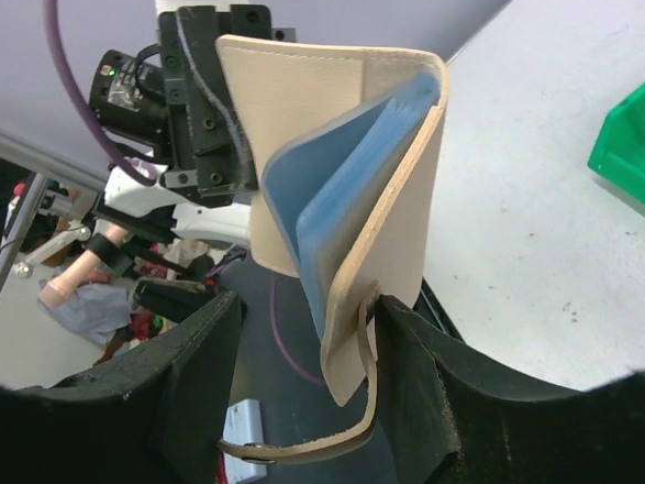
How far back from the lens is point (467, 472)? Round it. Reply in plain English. It's about 6 cm away.
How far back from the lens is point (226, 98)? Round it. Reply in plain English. It's about 22 cm away.
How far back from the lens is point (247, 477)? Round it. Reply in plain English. It's about 65 cm away.
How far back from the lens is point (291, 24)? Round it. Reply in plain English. It's about 65 cm away.
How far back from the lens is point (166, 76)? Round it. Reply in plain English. It's about 24 cm away.
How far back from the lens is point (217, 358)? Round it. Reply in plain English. It's about 11 cm away.
